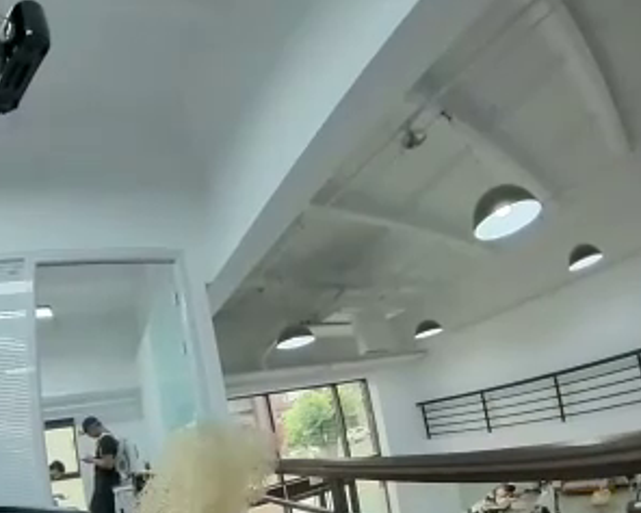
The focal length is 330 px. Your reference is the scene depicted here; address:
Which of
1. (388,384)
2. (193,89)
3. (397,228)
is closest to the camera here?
(193,89)

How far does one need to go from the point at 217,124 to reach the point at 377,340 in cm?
375.1

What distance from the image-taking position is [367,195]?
12.796 ft

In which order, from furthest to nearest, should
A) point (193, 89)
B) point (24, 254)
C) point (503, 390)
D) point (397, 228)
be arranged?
point (503, 390) > point (397, 228) > point (193, 89) > point (24, 254)

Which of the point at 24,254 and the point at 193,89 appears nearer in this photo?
the point at 24,254

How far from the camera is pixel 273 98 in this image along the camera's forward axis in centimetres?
155.8

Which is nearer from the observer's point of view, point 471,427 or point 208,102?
point 208,102

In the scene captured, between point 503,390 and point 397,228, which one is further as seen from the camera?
point 503,390

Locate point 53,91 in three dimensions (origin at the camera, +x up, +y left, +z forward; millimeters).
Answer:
(1271, 1626, 1742)

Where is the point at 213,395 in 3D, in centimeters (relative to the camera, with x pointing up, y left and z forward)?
(-73.1, 55.4, 156.6)

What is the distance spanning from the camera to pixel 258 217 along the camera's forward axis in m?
1.582

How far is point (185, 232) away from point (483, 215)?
196.9 cm

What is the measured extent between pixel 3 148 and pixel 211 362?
2.064m

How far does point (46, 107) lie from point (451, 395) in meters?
7.147

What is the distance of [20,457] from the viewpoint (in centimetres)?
82.0

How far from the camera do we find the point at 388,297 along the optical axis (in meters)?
5.460

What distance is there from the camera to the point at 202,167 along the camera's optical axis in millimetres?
2305

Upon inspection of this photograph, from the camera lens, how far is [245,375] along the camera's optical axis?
13.634ft

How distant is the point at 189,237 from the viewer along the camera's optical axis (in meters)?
2.003

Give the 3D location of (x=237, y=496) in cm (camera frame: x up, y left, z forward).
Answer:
(-7.3, 2.2, 8.0)

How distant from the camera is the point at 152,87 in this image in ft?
6.782

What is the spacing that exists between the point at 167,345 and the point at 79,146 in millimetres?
1565

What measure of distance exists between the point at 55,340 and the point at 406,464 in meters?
1.767
